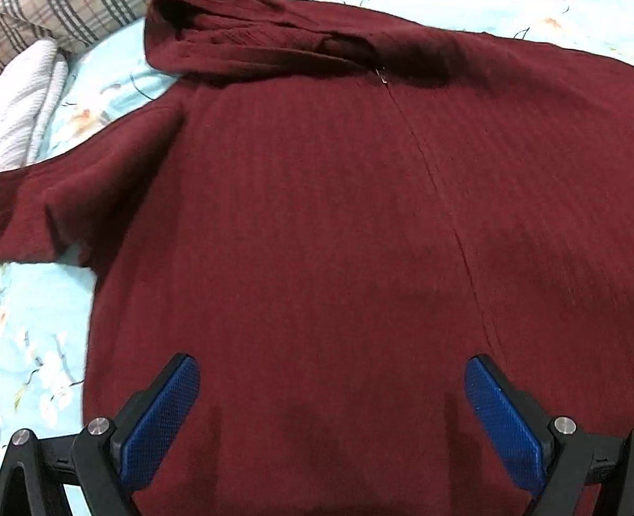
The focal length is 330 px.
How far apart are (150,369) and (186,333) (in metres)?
0.031

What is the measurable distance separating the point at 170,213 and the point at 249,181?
5.7cm

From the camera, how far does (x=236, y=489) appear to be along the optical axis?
0.124 meters

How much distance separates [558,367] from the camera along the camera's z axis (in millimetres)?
123

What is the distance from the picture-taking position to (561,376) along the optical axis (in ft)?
0.397

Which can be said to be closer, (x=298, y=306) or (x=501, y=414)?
(x=501, y=414)

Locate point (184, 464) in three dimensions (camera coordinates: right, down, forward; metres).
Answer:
(-0.068, 0.102, 0.132)

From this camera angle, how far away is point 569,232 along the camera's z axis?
0.152 m

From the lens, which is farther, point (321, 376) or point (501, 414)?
point (321, 376)

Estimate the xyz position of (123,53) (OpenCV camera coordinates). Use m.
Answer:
(-0.270, -0.281, 0.329)

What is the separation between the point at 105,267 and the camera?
0.190 metres

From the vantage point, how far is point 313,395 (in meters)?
0.141

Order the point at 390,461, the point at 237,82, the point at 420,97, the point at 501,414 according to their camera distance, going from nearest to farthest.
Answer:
the point at 501,414
the point at 390,461
the point at 420,97
the point at 237,82

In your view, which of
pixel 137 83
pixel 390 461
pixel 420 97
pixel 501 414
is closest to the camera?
pixel 501 414

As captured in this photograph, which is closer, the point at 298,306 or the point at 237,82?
the point at 298,306

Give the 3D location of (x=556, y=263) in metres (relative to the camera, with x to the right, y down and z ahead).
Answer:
(0.132, 0.003, 0.147)

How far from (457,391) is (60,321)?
26.4 centimetres

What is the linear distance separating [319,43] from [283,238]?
183 mm

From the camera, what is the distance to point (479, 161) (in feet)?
0.607

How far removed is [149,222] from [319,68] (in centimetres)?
18.6

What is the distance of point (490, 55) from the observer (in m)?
0.216

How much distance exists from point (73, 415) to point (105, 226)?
0.134m

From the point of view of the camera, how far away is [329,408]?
0.137 meters
